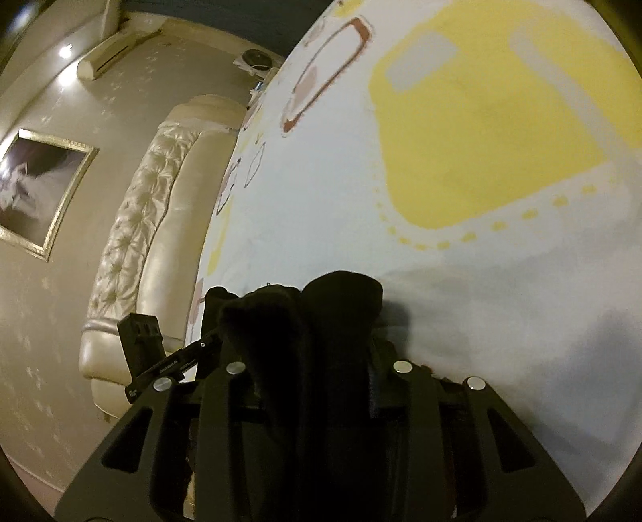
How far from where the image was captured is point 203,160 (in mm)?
1172

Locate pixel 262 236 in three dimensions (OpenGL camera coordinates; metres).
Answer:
(-0.072, 0.028, -0.293)

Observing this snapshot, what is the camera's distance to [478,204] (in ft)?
0.260

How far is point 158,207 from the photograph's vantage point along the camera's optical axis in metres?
1.033

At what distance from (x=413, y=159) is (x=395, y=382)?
0.103m

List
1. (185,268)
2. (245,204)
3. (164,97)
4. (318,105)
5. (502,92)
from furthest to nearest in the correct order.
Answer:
1. (164,97)
2. (185,268)
3. (245,204)
4. (318,105)
5. (502,92)

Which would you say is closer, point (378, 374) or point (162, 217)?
point (378, 374)

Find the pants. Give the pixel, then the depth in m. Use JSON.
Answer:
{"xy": [321, 321], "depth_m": 0.101}

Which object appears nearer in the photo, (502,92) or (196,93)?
(502,92)

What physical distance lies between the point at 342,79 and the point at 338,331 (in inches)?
10.17

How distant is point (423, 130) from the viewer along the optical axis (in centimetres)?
10.9

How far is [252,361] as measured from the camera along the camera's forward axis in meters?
0.077

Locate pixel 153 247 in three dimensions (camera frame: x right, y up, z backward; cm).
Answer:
(-78.4, 5.4, -96.5)

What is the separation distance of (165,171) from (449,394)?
1474mm

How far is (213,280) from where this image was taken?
1.825 feet

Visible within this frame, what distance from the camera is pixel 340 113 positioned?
0.199 meters

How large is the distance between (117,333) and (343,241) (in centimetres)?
115.2

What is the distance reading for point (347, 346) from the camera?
9.3cm
